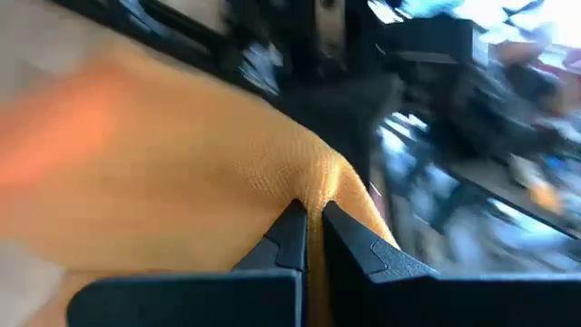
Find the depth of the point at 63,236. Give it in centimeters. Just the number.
26.6

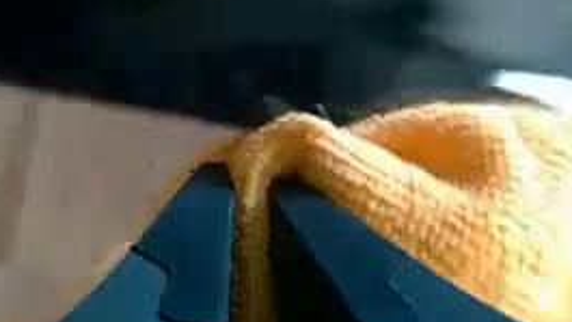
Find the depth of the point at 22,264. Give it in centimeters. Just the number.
23.6

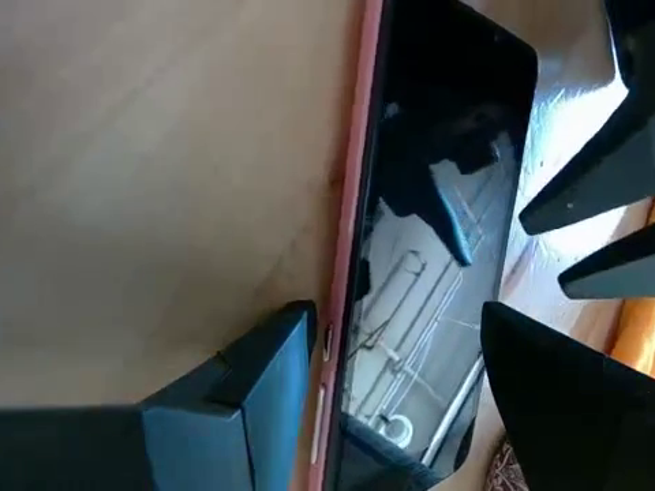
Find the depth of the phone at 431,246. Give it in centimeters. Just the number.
12.5

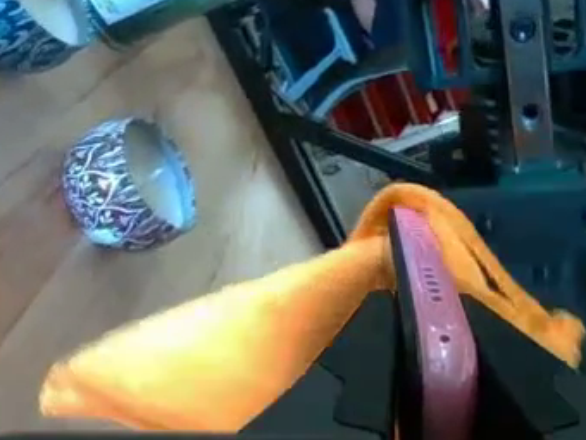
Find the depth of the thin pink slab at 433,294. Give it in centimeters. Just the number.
8.8

